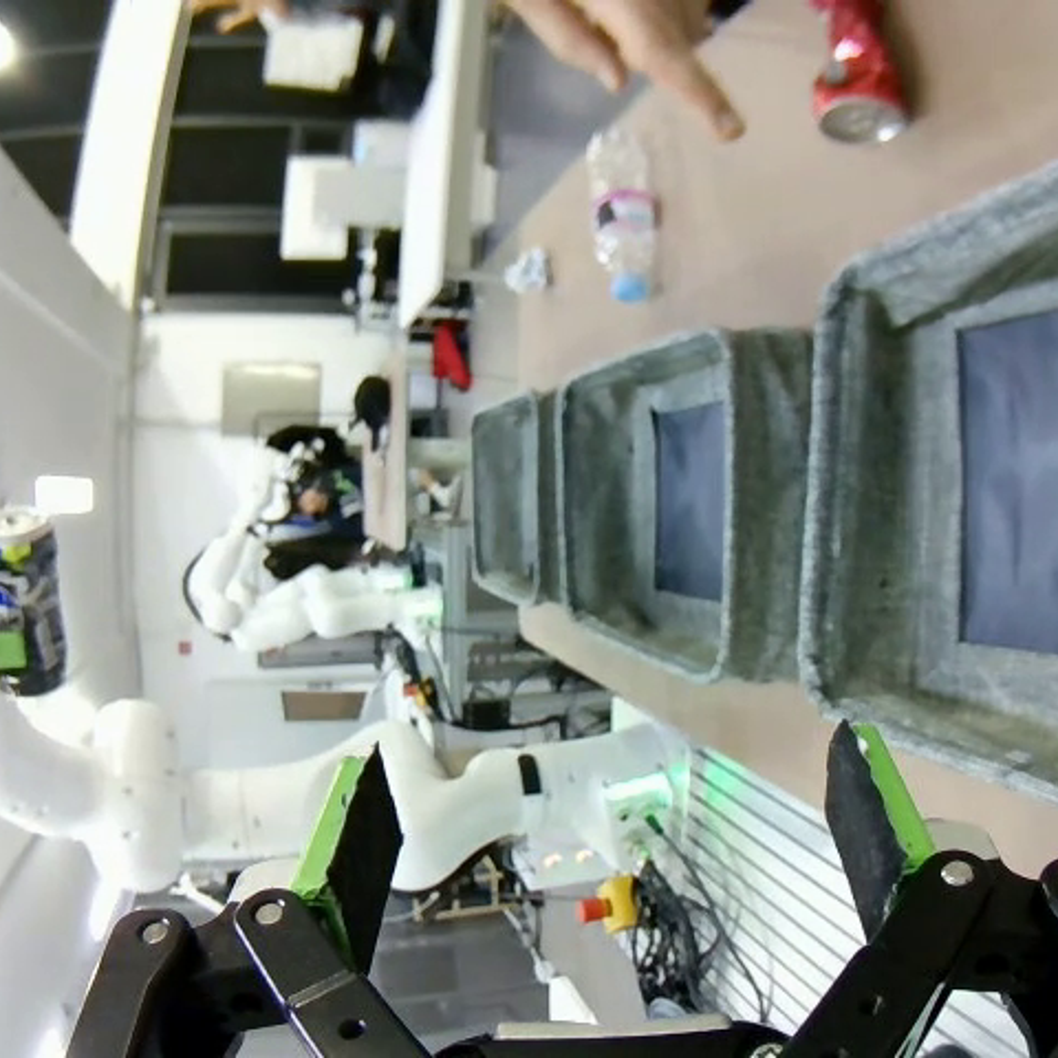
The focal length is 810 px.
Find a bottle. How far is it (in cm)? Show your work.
Location: (620, 181)
Edge pixels: (594, 218), (656, 212)
Size in the image = sqrt((656 - 594)**2 + (218 - 212)**2) = 62 px
Physical size ~ 5.7 cm
Distance = focal length * physical size / size in the image = 810 * 5.7 / 62 = 74.5 cm
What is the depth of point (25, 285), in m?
2.98
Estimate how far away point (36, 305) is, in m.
3.14
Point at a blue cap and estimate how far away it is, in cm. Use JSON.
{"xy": [629, 287], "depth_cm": 69.6}
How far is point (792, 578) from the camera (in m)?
0.48
